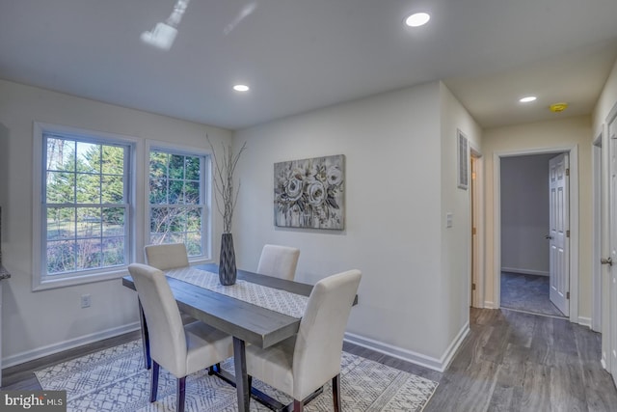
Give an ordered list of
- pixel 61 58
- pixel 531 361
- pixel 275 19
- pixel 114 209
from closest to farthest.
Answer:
1. pixel 275 19
2. pixel 61 58
3. pixel 531 361
4. pixel 114 209

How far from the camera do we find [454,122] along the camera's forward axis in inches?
118

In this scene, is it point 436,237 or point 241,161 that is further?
point 241,161

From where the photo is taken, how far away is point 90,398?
219 cm

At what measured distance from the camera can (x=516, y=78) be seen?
2574 mm

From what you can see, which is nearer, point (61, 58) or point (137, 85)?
point (61, 58)

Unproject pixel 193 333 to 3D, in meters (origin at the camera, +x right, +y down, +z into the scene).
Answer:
(-0.78, 0.86, 2.14)

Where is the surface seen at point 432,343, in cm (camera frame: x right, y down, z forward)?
(104, 115, 263)

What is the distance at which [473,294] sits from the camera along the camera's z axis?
4.26 metres

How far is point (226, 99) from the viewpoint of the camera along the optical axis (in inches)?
125

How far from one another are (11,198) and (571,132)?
5755mm

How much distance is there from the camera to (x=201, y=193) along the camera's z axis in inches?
167

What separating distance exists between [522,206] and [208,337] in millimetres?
6628

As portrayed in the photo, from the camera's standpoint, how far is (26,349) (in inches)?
108

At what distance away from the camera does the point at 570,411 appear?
207 cm

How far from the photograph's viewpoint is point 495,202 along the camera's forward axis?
163 inches

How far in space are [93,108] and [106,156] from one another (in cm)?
50

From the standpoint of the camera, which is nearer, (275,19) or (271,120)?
(275,19)

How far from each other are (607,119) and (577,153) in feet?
4.47

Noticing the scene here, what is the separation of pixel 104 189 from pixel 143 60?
66.6 inches

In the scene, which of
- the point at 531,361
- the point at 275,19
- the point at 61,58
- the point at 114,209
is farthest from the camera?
the point at 114,209

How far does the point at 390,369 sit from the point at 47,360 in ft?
9.75

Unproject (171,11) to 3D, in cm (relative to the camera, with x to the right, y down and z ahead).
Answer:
(-75, -107, 172)
